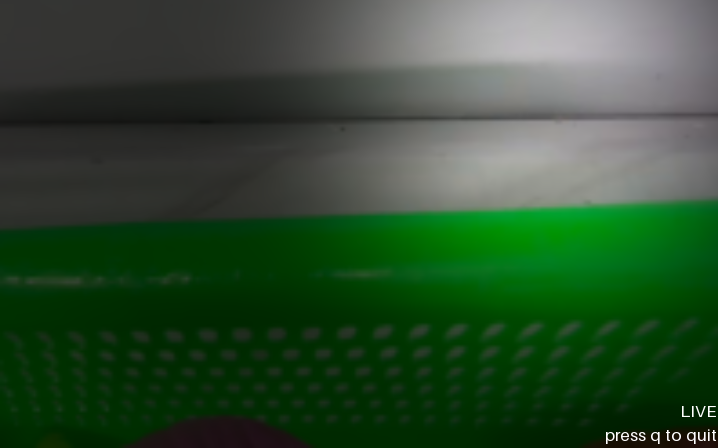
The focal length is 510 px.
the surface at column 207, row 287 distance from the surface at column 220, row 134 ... 13.7 centimetres
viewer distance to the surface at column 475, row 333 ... 12.3 centimetres
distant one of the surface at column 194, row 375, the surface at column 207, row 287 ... the surface at column 194, row 375
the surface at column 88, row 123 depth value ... 21.8 centimetres
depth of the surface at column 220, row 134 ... 22.3 centimetres
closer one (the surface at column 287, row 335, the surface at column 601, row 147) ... the surface at column 287, row 335
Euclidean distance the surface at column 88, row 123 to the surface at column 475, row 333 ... 18.8 centimetres
